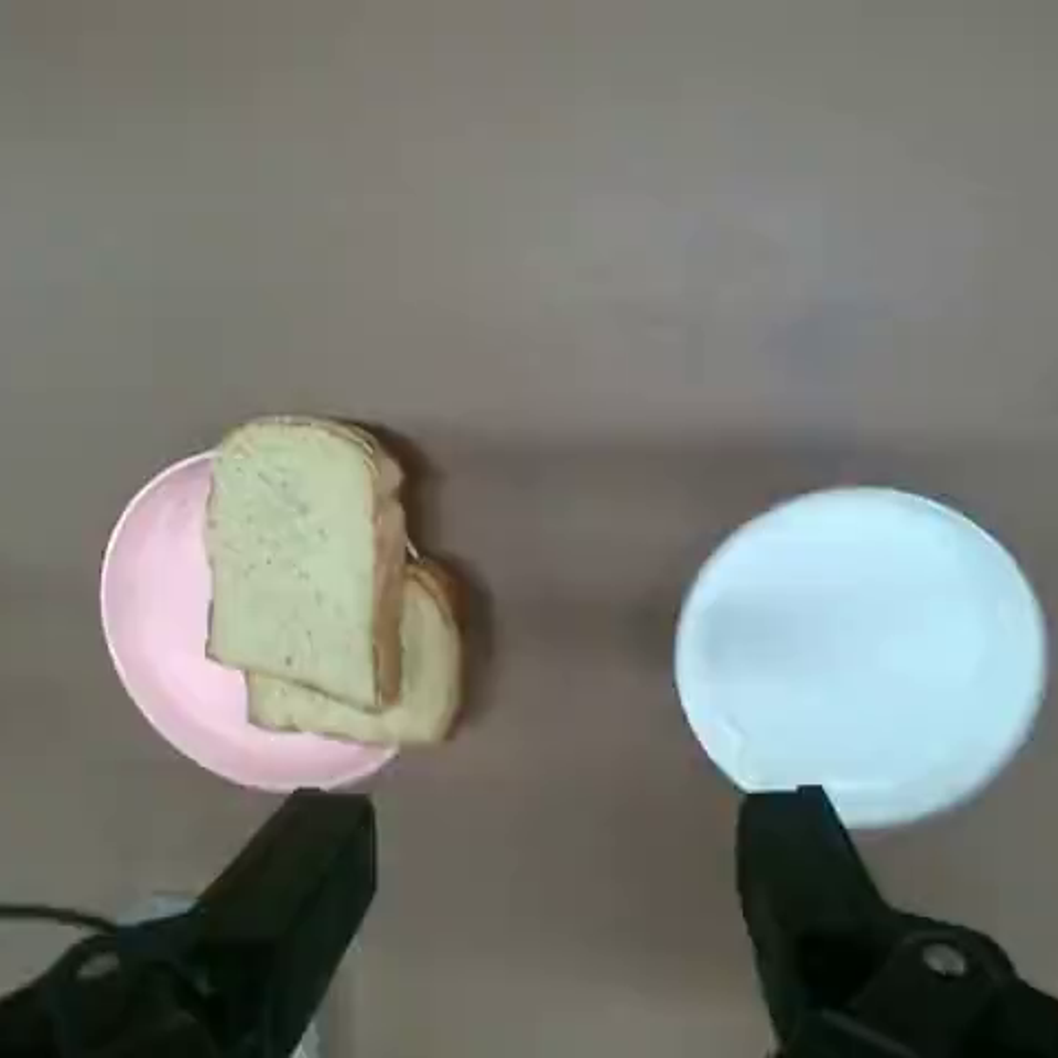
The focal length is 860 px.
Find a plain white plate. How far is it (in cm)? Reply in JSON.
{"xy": [862, 633], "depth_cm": 45.1}
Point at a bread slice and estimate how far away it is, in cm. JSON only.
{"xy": [305, 527], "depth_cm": 42.6}
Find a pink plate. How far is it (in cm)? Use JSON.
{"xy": [192, 699], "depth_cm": 49.5}
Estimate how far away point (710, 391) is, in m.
0.44
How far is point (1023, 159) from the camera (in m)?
0.40
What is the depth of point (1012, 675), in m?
0.44
